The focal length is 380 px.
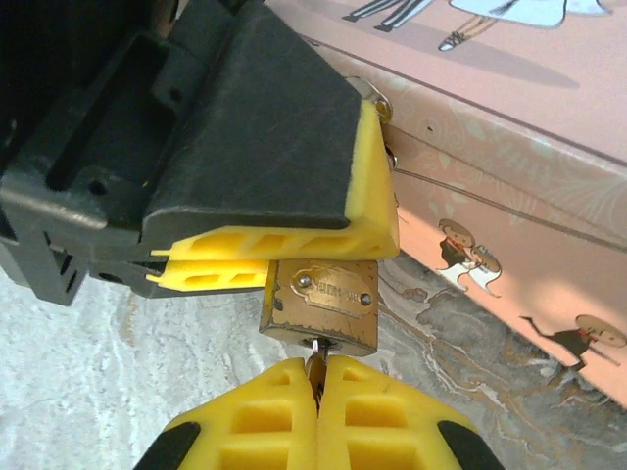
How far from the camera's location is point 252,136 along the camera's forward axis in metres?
0.07

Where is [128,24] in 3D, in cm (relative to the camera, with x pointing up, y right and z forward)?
(4.1, -3.6, 7.3)

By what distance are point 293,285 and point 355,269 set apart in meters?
0.02

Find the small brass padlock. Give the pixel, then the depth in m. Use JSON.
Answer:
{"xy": [321, 306], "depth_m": 0.090}

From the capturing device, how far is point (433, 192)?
11.9cm

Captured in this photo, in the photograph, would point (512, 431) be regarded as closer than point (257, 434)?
No

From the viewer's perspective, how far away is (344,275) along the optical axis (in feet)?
0.31

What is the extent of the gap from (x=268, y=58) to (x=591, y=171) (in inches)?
2.81

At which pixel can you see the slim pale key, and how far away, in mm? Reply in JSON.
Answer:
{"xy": [315, 353], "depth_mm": 91}

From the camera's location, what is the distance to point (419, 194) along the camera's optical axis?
0.410 feet

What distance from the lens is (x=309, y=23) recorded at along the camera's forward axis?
0.13 meters

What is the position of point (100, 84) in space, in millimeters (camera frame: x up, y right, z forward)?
(27, -38, 67)

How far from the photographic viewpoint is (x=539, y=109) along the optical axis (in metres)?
0.09

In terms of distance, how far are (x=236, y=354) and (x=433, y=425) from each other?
0.378 ft

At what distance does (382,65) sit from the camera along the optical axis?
10.9 centimetres

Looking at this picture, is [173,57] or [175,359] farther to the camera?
[175,359]

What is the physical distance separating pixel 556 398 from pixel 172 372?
14.8 cm

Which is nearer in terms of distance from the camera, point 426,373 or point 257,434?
point 257,434

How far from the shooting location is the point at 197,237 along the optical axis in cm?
7.1
